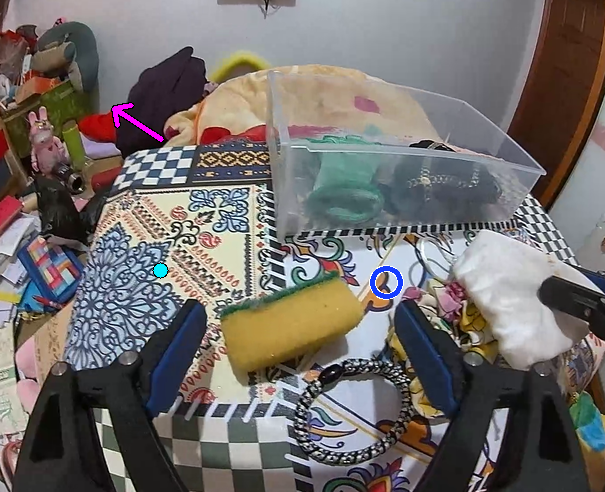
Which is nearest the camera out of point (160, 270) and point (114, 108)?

point (160, 270)

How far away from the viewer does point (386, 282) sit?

176 mm

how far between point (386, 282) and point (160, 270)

153 mm

